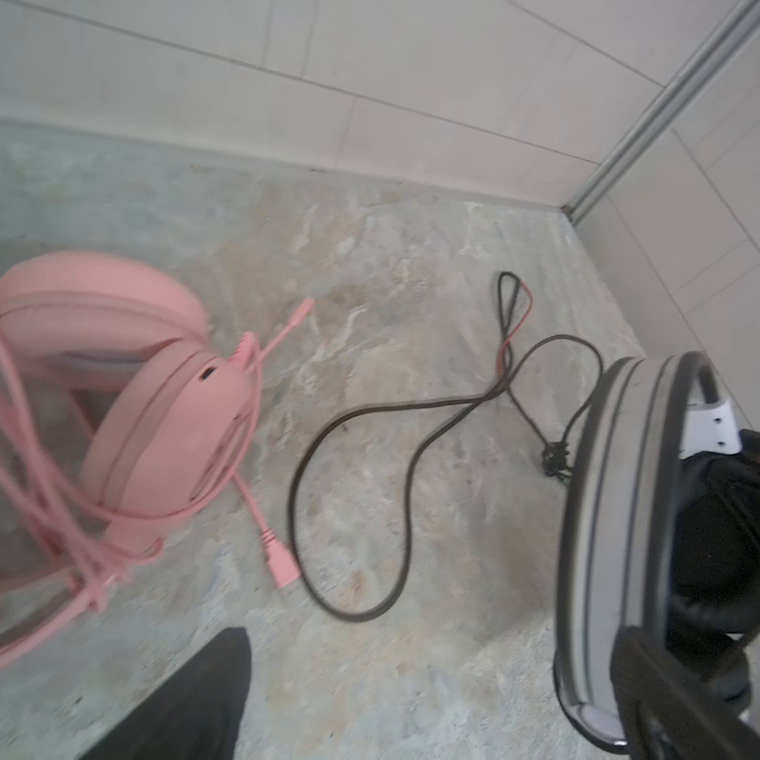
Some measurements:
Is the fingertip distance to the pink headset at (82,320) shorter than 10 cm? Yes or no?
Answer: No.
